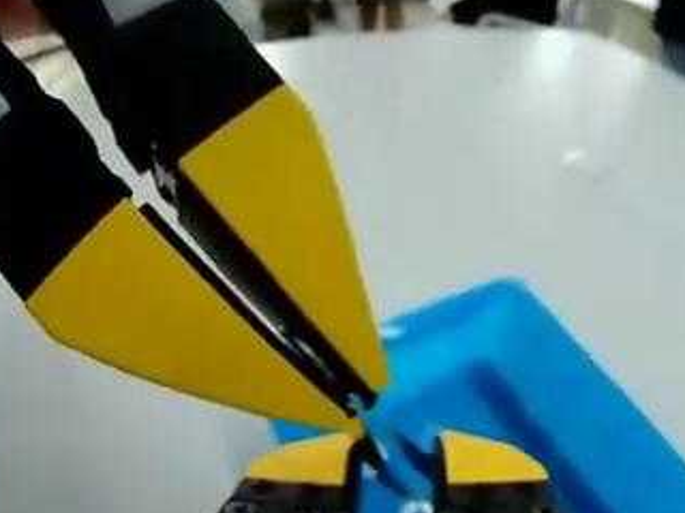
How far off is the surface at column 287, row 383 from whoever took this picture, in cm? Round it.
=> ~7 centimeters
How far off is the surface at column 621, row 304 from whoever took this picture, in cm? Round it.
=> ~26 centimeters
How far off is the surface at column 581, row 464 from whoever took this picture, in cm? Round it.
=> ~17 centimeters
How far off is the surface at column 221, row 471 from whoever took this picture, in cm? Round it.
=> ~19 centimeters
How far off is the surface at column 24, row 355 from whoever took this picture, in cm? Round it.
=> ~22 centimeters
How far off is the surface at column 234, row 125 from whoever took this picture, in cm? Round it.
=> ~6 centimeters
